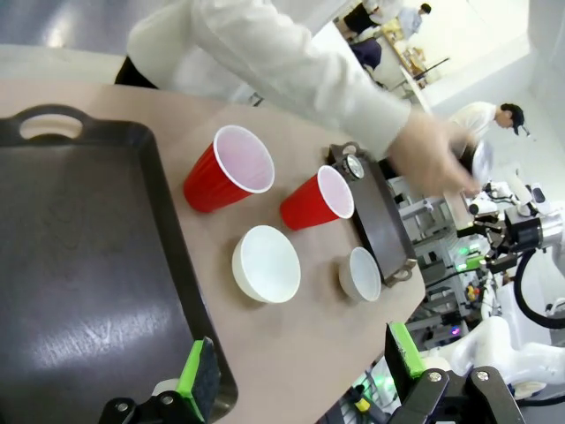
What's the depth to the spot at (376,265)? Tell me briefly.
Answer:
The z-distance from the camera to the spot at (376,265) is 29.2 in.
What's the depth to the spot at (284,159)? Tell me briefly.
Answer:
The z-distance from the camera to the spot at (284,159) is 26.0 in.
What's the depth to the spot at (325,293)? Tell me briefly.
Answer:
The z-distance from the camera to the spot at (325,293) is 23.2 in.
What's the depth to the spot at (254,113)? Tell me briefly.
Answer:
The z-distance from the camera to the spot at (254,113) is 25.6 in.
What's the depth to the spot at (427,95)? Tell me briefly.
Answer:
The z-distance from the camera to the spot at (427,95) is 132.0 in.
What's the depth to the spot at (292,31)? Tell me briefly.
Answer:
The z-distance from the camera to the spot at (292,31) is 12.6 in.
